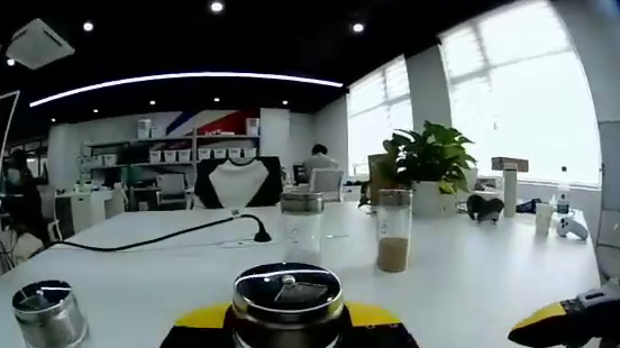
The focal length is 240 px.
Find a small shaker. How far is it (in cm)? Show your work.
Pixel: (302, 208)
Edges: (284, 228), (320, 228)
Span in the image = 320 - 284 = 36 px
Actual span ~ 4.3 cm
Depth = focal length * actual span / span in the image = 240 * 4.3 / 36 = 28.7 cm
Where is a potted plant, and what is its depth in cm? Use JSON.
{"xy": [428, 162], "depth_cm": 75.6}
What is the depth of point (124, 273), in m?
0.291
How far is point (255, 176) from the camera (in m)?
1.201
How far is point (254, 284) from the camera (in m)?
0.090
